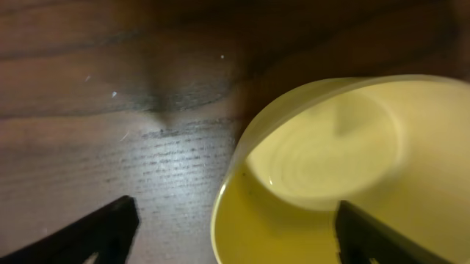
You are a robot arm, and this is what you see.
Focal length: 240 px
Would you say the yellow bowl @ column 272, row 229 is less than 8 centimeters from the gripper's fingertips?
Yep.
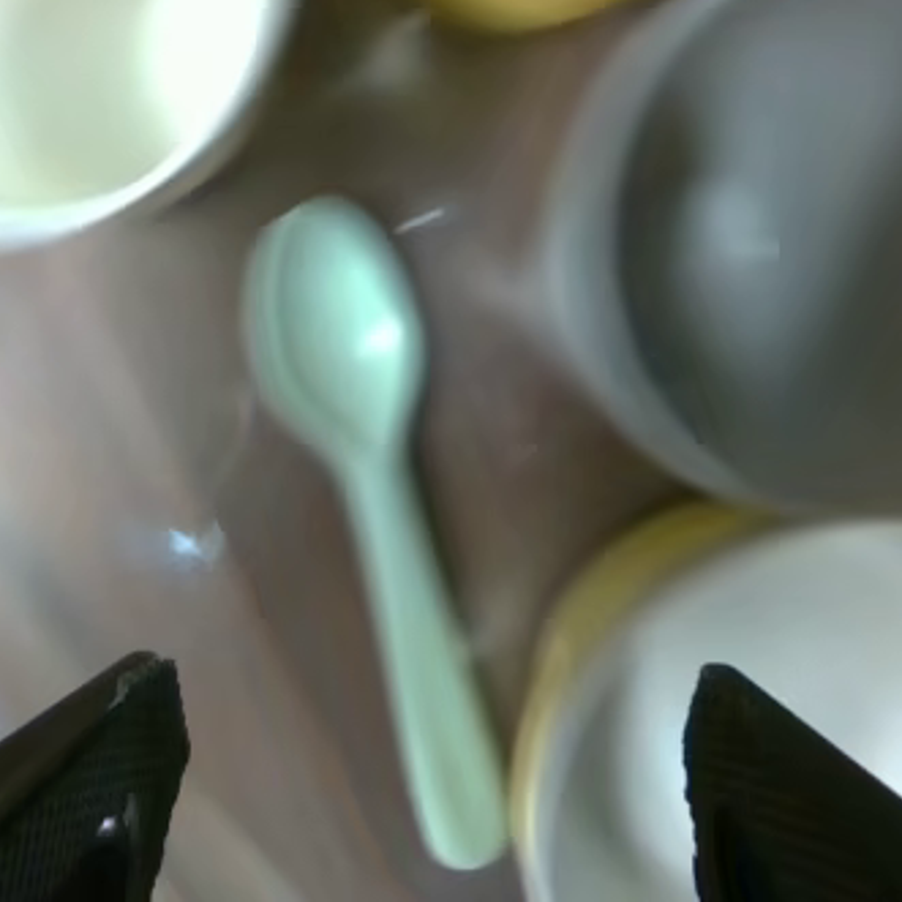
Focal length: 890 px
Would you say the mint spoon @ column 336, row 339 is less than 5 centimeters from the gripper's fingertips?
Nope.
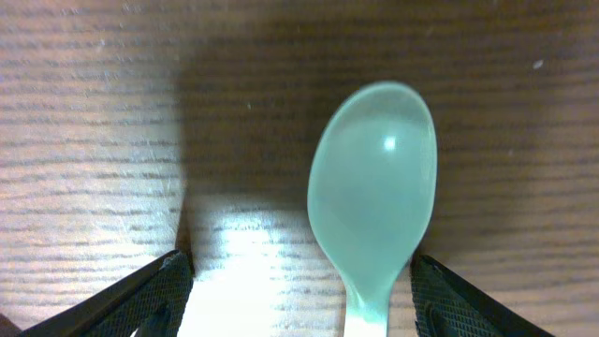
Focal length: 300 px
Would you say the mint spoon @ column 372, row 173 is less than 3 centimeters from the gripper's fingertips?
Nope.
